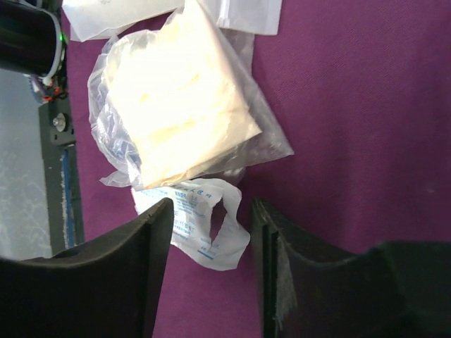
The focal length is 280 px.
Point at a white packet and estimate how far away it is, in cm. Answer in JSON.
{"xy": [194, 197], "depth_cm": 15.5}
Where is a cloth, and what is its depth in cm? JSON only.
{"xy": [353, 75], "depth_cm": 12.2}
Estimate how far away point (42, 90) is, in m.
0.313
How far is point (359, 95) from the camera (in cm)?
12.1
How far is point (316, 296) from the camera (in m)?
0.055
